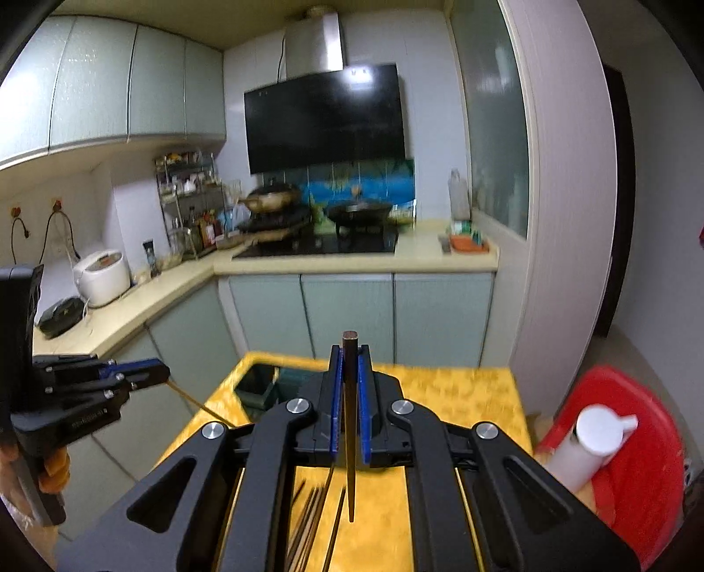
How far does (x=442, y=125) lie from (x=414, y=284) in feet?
2.964

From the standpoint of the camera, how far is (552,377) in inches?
28.49

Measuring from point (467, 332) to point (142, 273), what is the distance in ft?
4.941

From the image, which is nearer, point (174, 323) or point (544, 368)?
point (544, 368)

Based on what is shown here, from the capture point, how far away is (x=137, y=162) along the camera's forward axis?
3.097 ft

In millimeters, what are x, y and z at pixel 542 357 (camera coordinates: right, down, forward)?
(629, 223, 702)

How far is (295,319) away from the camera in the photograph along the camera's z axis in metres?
1.161

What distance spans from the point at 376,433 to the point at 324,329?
1.096 m

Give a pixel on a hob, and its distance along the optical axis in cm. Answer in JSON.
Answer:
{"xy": [319, 244], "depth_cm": 120.4}

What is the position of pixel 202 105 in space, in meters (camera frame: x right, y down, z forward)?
(-0.856, -1.065, 1.133)

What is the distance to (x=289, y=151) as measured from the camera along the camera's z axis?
1273 mm

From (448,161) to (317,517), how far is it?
1512 millimetres

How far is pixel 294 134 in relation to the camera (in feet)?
4.029

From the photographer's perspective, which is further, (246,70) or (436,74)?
(246,70)

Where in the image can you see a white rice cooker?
[104,271]

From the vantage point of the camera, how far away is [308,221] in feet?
4.750

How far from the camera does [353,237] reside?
4.191 ft

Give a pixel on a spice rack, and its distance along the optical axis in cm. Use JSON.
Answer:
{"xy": [189, 198], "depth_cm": 130.1}

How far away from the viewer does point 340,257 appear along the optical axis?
104.5cm

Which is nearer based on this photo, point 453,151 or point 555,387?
point 555,387

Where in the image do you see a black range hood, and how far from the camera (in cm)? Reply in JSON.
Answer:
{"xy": [324, 118], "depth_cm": 116.6}
